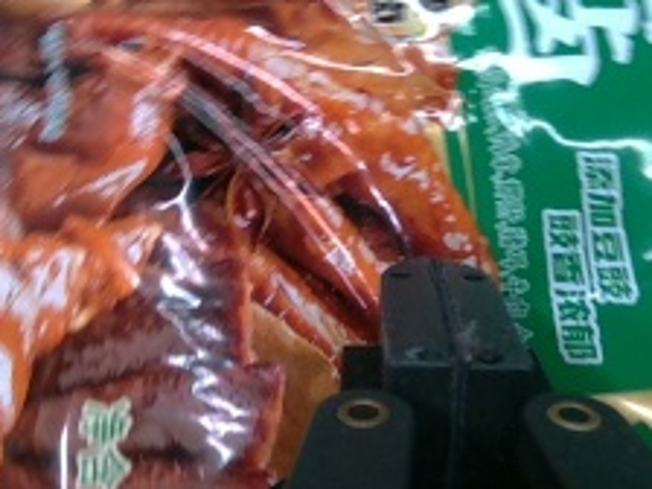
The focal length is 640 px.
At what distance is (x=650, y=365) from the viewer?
10.6 cm

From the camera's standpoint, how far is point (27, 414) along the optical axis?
10.5 centimetres

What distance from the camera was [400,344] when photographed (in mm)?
76

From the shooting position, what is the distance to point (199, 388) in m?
0.10

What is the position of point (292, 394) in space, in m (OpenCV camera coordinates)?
(-0.005, 0.023, 0.097)

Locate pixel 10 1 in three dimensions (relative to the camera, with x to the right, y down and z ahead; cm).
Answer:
(-6.5, -5.0, 13.6)

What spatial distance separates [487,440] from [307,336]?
3.4 cm

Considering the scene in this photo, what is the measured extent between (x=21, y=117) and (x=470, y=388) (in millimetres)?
100

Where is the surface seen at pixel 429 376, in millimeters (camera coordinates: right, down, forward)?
(12, 15, 73)

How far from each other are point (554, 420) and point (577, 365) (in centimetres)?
4.4

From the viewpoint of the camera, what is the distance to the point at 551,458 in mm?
62

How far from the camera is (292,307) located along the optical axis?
0.353ft

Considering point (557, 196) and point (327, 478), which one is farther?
point (557, 196)

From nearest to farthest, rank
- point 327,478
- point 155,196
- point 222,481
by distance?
point 327,478
point 222,481
point 155,196

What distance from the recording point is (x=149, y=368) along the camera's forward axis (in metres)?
0.10

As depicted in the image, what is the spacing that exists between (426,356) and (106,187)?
70 mm

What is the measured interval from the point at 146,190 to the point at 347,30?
50 mm

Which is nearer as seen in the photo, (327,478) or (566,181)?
(327,478)

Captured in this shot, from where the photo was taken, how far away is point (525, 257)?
0.372ft

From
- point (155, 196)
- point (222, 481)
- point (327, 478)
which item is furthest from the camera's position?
point (155, 196)

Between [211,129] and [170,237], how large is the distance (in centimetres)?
2.1

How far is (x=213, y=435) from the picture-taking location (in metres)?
0.10
